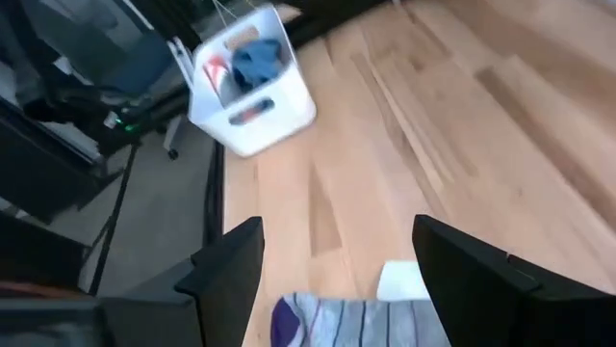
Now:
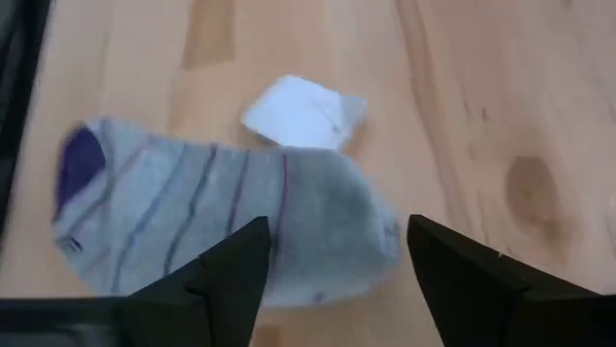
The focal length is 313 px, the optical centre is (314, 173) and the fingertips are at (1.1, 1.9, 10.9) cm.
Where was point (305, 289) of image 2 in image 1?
out of view
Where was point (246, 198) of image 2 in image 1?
[393, 332]
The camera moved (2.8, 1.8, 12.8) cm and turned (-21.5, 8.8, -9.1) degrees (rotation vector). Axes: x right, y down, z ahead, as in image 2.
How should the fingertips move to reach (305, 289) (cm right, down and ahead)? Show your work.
In image 1: out of view, so can't triangulate
Depth by eye ≈ 11.2 cm
Right of the camera = (x − centre x) × depth ÷ focal length = (305 − 314) × 11.2 ÷ 313 = -0.3 cm
Down from the camera = (y − centre y) × depth ÷ focal length = (289 − 173) × 11.2 ÷ 313 = 4.2 cm
Offset = (right, down, depth) − fingertips = (-0.3, 4.2, 11.2) − (1.1, 1.9, 10.9) = (-1.4, 2.3, 0.3) cm
Between the fingers? no
